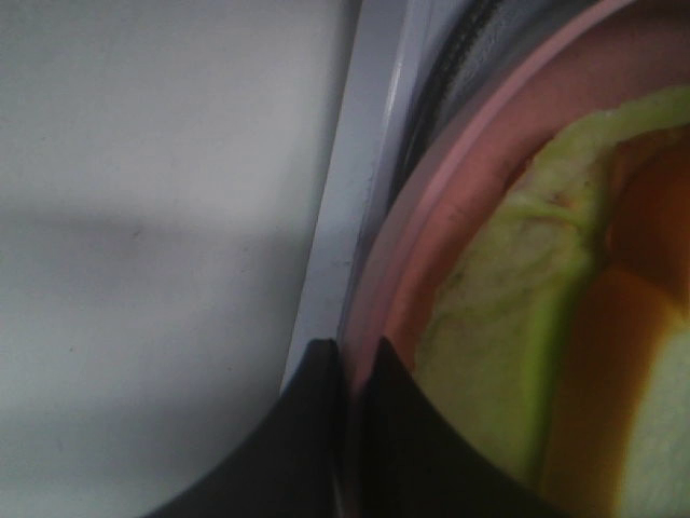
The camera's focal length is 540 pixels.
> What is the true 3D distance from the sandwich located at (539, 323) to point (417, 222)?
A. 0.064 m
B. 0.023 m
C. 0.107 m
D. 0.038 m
D. 0.038 m
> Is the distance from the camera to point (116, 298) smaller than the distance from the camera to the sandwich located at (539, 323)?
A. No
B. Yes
A. No
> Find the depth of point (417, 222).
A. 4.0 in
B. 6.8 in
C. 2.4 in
A. 4.0 in
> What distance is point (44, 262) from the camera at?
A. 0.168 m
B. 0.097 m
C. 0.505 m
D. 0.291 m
A. 0.168 m
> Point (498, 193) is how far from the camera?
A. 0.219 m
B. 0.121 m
B. 0.121 m
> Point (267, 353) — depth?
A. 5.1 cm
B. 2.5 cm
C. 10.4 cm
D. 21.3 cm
D. 21.3 cm
